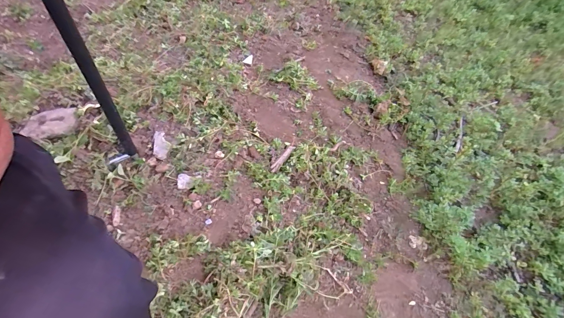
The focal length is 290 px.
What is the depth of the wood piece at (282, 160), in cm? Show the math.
Edges: (294, 146), (271, 171)
Actual size ~ 9.3 cm
Size in pixels = sqrt((294 - 271)**2 + (171 - 146)**2) = 34 px
Distance from the camera = focal length * actual size / size in pixels = 290 * 9.3 / 34 = 79.3 cm
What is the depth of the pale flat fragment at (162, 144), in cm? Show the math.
Edges: (162, 131), (161, 160)
Actual size ~ 7.5 cm
Size in pixels = sqrt((162 - 161)**2 + (160 - 131)**2) = 29 px
Distance from the camera = focal length * actual size / size in pixels = 290 * 7.5 / 29 = 75.0 cm
